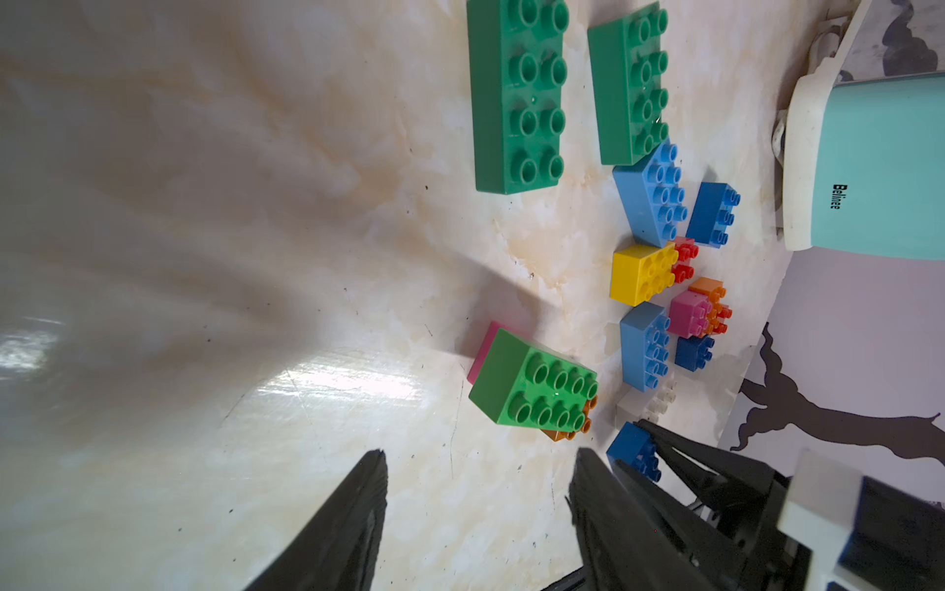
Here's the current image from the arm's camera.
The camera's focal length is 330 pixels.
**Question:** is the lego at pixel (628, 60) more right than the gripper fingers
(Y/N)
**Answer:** Y

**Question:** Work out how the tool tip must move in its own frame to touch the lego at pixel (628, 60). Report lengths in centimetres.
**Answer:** Right 7cm, up 11cm, forward 12cm

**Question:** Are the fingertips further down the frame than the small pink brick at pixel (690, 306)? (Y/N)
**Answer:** Y

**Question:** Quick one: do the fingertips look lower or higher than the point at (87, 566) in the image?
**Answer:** Higher

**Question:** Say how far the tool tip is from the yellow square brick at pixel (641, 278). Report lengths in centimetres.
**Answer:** Around 17cm

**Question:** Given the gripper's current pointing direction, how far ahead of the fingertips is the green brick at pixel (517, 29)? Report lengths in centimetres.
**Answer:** Around 7cm

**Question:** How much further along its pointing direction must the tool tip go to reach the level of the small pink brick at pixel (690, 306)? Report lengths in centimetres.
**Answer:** Around 19cm

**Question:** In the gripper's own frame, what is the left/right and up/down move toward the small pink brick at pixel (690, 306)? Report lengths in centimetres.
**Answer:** Right 19cm, down 6cm

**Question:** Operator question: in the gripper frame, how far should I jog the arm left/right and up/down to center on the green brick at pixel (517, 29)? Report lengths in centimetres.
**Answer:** Right 1cm, up 11cm

